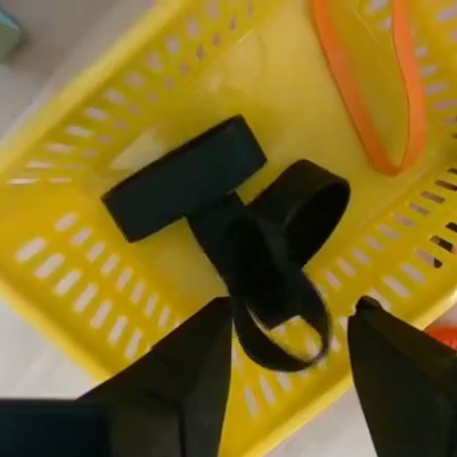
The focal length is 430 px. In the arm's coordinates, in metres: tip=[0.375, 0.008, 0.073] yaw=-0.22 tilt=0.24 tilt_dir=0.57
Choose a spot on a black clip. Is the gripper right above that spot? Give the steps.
Black clip: pixel (197, 198)
Spot straight below the gripper: (260, 282)
Error right in the picture ≈ -0.019 m
Error up in the picture ≈ 0.027 m
Picture right, in the arm's axes = (cos(yaw), sin(yaw)) = (cos(-0.22), sin(-0.22)) = (0.976, -0.218)
Picture up, in the arm's axes = (-sin(yaw), cos(yaw)) = (0.218, 0.976)
Move = error right × picture right + error up × picture up = -0.019 × (0.976, -0.218) + 0.027 × (0.218, 0.976) = (-0.013, 0.030) m
Goal = tip + move = (0.375, 0.008) + (-0.013, 0.030) = (0.362, 0.038) m
Length of the move = √((-0.013)² + 0.030²) = 0.033 m
Lined up (within 0.02 m)? 0.033 ≥ 0.02, so no
